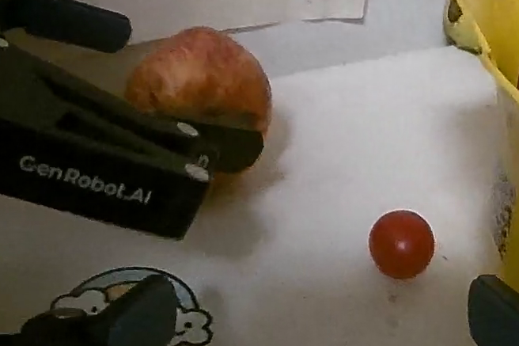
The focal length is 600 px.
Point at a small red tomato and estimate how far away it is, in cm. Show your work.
Location: (401, 241)
Edges: (386, 213), (417, 275)
Size in the image = √((417 − 386)² + (275 − 213)²) = 69 px
Actual size ≈ 2.6 cm
Distance from the camera = focal length × actual size ÷ size in the image = 600 × 2.6 ÷ 69 = 22.6 cm
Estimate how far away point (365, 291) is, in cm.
21.2
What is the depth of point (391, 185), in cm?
26.9
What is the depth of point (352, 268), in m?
0.22
